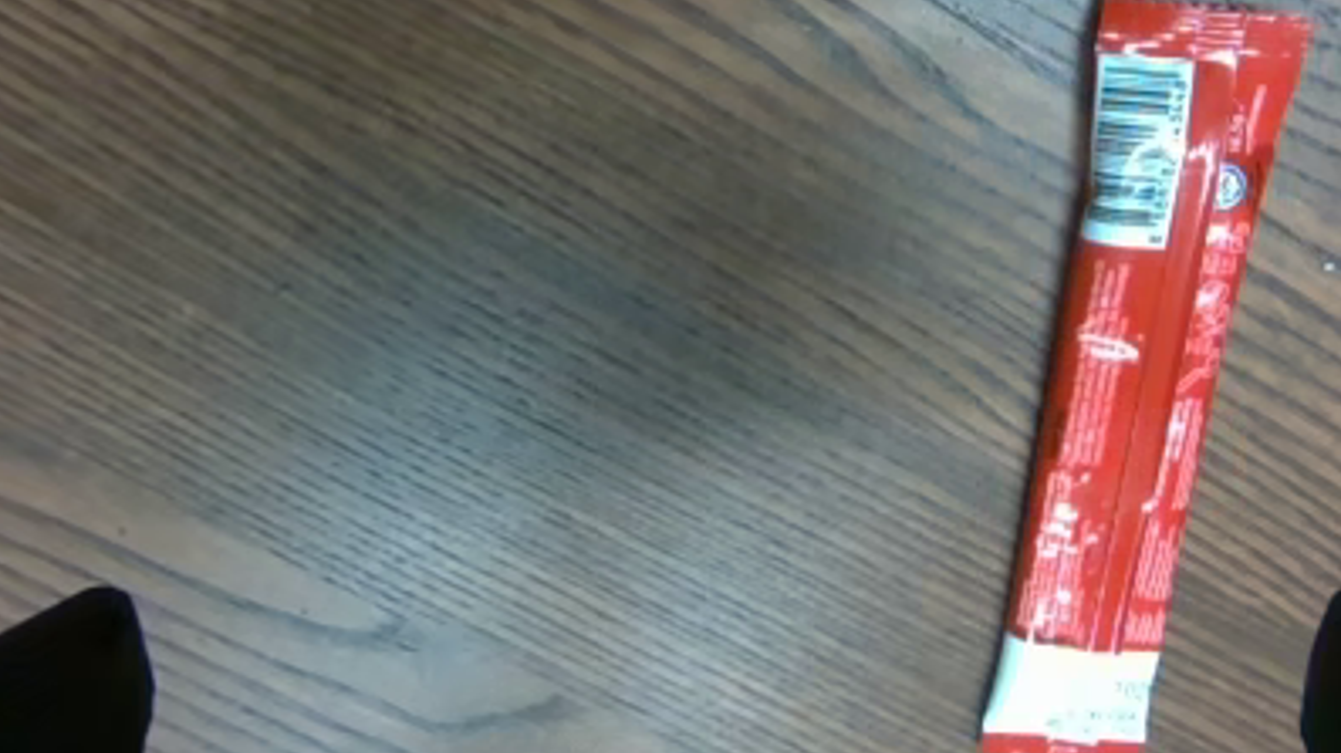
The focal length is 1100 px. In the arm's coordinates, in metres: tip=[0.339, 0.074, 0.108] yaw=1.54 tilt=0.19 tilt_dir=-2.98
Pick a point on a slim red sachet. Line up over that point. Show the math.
Slim red sachet: at (1197, 62)
Going straight down, the gripper lands at: (730, 274)
Error right in the image ≈ 0.080 m
Error up in the image ≈ 0.042 m
Image right, in the arm's axes = (cos(yaw), sin(yaw)) = (cos(1.54), sin(1.54)) = (0.031, 1.000)
Image up, in the arm's axes = (-sin(yaw), cos(yaw)) = (-1.000, 0.031)
Move = error right * image right + error up * image up = 0.080 * (0.031, 1.000) + 0.042 * (-1.000, 0.031) = (-0.040, 0.081) m
New position = tip + move = (0.339, 0.074) + (-0.040, 0.081) = (0.299, 0.155) m
Length of the move = sqrt((-0.040)^2 + 0.081^2) = 0.090 m
Already lined up (within 0.02 m)? 0.090 >= 0.02, so no
